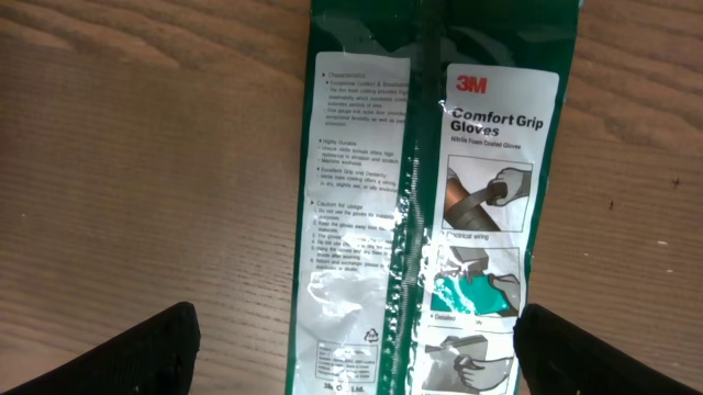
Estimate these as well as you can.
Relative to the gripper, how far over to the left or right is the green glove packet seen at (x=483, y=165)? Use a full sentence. For the fingers to line up with the green glove packet seen at (x=483, y=165), the hand should shift 68 mm right.
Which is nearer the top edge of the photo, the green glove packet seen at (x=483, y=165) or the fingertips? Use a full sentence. The green glove packet seen at (x=483, y=165) is closer to the top edge than the fingertips.
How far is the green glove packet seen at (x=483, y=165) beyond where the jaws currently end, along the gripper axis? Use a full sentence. Along the gripper's pointing direction, the green glove packet seen at (x=483, y=165) lies ahead of the fingertips by 105 mm.
